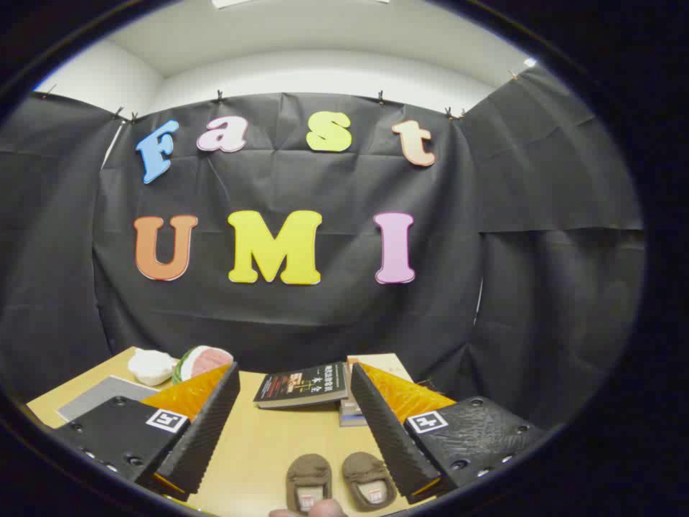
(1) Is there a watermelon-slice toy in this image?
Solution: yes
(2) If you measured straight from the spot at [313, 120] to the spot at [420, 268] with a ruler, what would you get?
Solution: 85.2 cm
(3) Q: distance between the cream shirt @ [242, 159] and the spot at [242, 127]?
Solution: This photo doesn't show any cream shirt.
